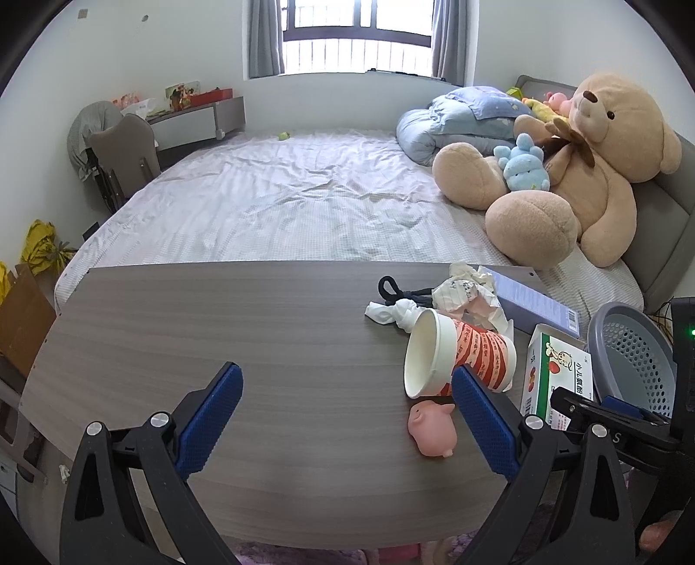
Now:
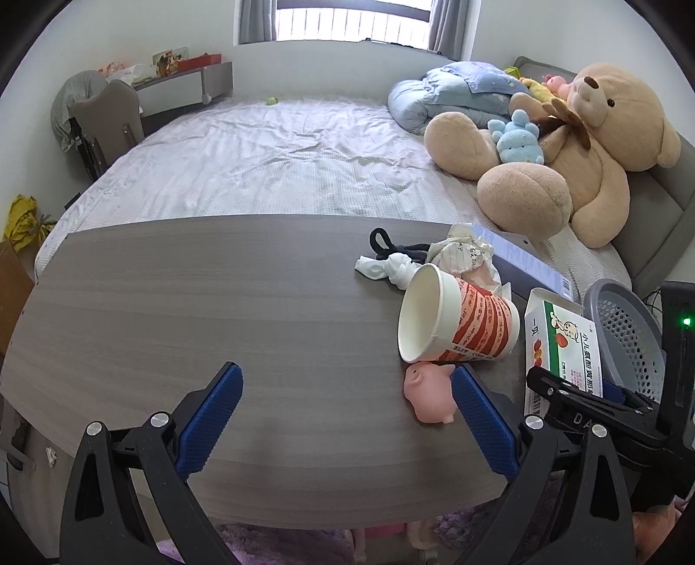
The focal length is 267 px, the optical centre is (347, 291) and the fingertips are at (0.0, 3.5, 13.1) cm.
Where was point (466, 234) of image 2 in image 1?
[465, 271]
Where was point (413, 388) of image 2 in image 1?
[417, 426]
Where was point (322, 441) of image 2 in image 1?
[332, 472]
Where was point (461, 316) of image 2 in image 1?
[458, 351]
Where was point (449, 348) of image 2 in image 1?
[448, 381]
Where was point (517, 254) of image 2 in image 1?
[522, 293]
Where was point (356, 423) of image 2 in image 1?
[364, 457]
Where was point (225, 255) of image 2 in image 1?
[243, 301]
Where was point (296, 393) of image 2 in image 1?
[308, 430]
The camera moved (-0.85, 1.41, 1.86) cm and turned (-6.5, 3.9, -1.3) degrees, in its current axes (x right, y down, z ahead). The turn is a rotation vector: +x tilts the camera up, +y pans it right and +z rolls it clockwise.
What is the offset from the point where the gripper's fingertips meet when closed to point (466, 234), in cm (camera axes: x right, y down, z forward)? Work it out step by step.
Same point in image 1: (465, 271)
Lens distortion: too large to triangulate
Estimated depth ≈ 24.7 cm
Right of the camera ≈ 12.0 cm
Down from the camera ≈ -5.7 cm
From the fingertips = (right, down, depth) − fingertips = (12.0, -5.7, 24.7) − (0.0, 3.5, 13.1) = (12.0, -9.2, 11.6) cm
If I closed now, would that point be between the fingertips? no
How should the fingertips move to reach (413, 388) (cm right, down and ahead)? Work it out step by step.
Same point in image 1: (417, 426)
Lens distortion: too large to triangulate
Estimated depth ≈ 16.7 cm
Right of the camera ≈ 4.4 cm
Down from the camera ≈ 6.6 cm
From the fingertips = (right, down, depth) − fingertips = (4.4, 6.6, 16.7) − (0.0, 3.5, 13.1) = (4.4, 3.1, 3.6) cm
If I closed now, would that point be between the fingertips? no
